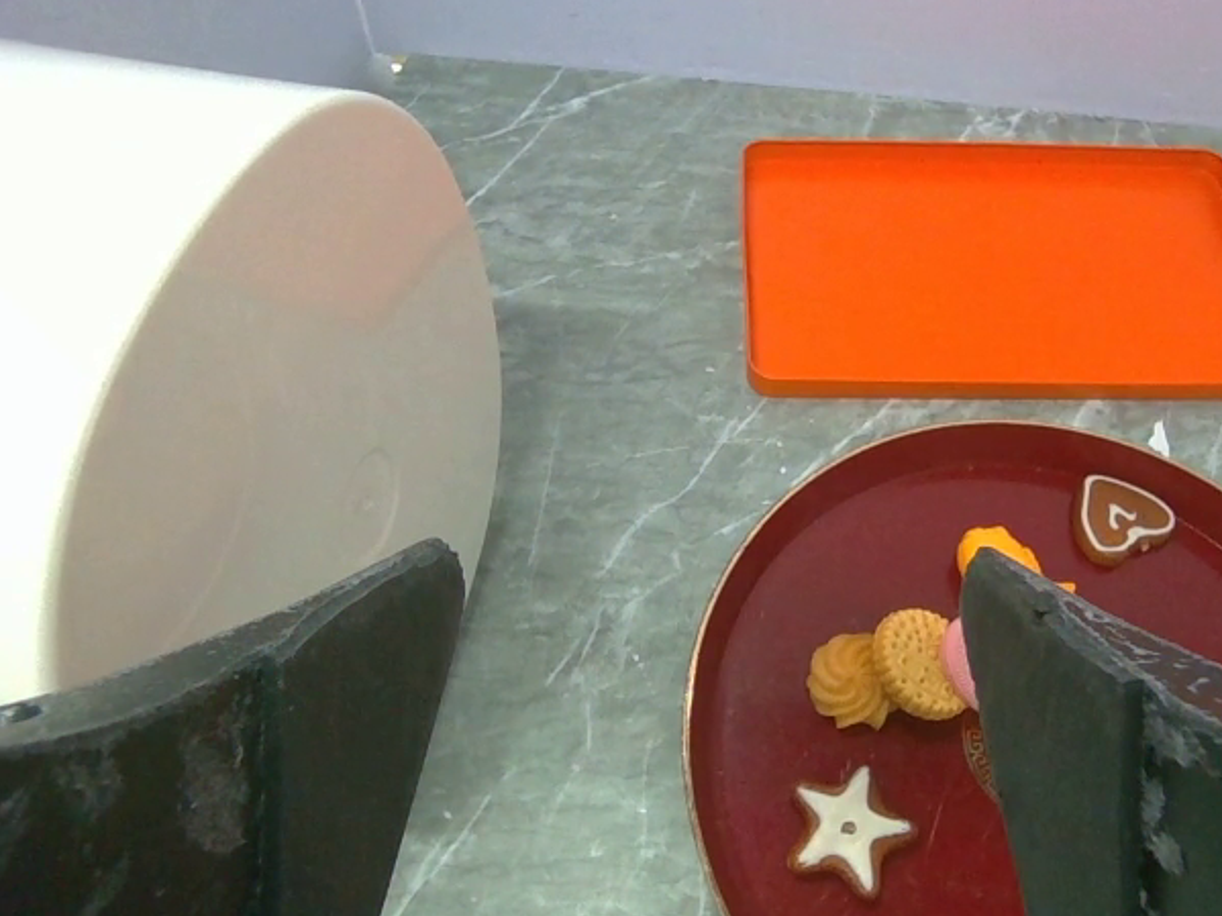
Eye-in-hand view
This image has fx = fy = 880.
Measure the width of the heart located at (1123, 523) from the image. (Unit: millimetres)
42

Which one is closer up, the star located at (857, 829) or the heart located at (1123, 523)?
star

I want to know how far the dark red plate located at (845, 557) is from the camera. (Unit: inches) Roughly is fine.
16

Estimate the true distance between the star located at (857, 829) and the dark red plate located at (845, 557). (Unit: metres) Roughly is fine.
0.12

